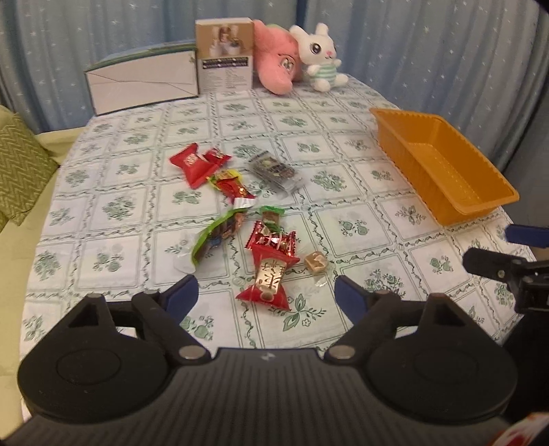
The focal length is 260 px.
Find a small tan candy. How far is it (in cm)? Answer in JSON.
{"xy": [316, 261], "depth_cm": 26.1}
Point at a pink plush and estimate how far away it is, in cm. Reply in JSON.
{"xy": [275, 65], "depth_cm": 54.6}
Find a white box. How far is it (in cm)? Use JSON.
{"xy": [141, 84], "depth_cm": 48.3}
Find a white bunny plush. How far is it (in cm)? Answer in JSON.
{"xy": [321, 57], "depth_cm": 53.6}
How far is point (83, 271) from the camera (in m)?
0.243
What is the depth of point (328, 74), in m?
0.572
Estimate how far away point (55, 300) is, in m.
0.212
